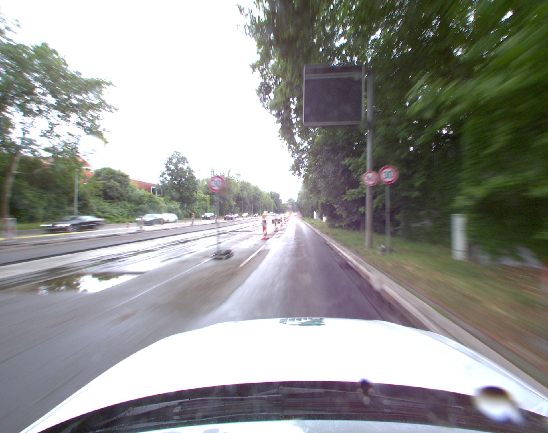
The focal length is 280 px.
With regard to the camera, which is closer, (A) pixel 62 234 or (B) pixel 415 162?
(B) pixel 415 162

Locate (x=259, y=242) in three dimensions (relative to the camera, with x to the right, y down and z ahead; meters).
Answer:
(-0.72, 1.45, 15.53)

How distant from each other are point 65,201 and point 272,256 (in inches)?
1256

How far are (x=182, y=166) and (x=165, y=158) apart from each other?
3864 millimetres

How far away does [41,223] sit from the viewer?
28.7 metres

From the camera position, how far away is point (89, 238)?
57.1ft

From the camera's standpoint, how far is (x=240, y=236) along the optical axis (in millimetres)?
20003

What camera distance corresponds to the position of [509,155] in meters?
6.85

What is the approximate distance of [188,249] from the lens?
41.8ft

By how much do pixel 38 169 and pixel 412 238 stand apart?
34.5m

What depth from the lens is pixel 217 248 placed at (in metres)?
13.4

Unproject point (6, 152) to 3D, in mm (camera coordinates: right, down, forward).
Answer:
(-27201, -6528, 30890)

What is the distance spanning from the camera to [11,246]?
13.9m

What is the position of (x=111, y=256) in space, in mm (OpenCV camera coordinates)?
(-6097, 1483, 11133)

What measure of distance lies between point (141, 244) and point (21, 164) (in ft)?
87.5

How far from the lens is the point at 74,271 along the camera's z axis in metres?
8.28

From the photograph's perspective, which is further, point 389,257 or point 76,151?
point 76,151

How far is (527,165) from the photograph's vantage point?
18.6 feet

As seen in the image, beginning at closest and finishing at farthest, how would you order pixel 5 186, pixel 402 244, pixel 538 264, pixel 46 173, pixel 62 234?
pixel 538 264
pixel 402 244
pixel 62 234
pixel 5 186
pixel 46 173

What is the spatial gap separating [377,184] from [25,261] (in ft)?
41.7

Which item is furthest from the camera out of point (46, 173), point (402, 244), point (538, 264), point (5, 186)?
point (46, 173)

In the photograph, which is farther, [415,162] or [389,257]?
[415,162]

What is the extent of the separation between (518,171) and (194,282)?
305 inches
